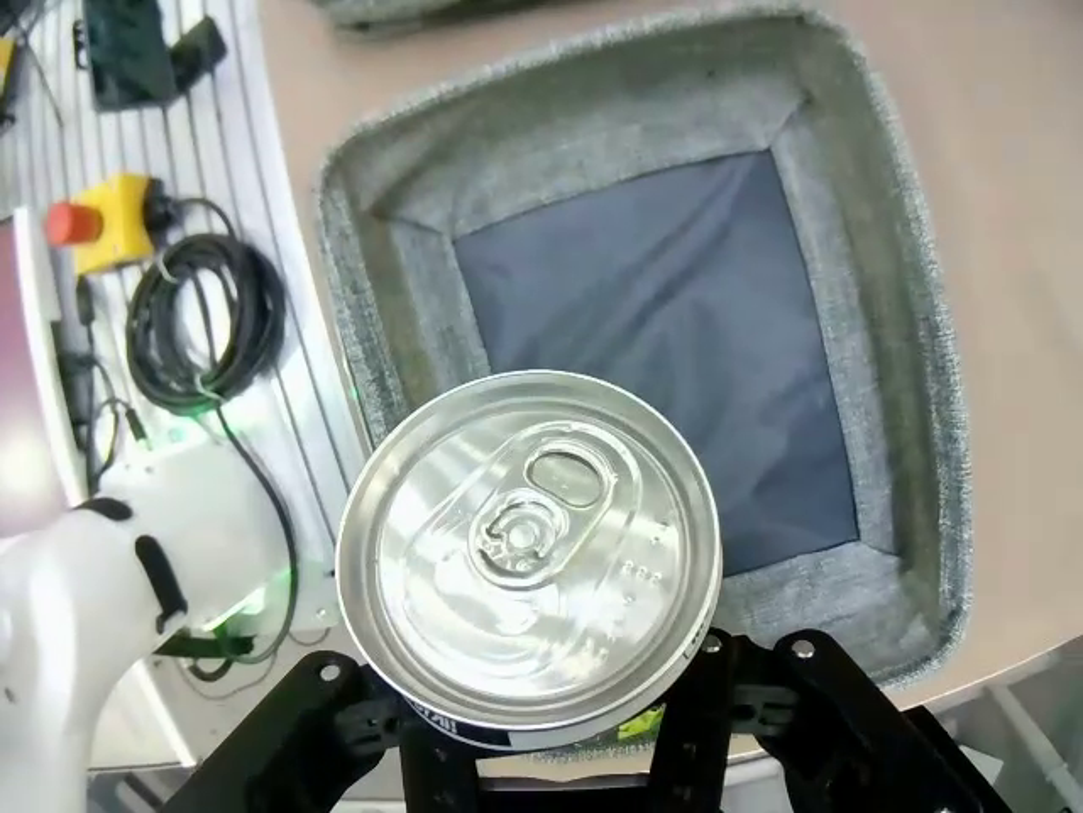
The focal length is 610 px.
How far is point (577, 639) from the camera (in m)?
0.09
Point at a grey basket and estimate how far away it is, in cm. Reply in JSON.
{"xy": [606, 109], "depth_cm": 25.6}
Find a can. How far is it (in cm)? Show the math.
Location: (528, 563)
Edges: (403, 693), (663, 419)
Span in the image = sqrt((663 - 403)^2 + (693 - 419)^2) = 378 px
Physical span ≈ 5.9 cm
Distance = focal length * physical span / span in the image = 610 * 5.9 / 378 = 9.5 cm
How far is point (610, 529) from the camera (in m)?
0.09
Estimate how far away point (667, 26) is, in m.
0.18
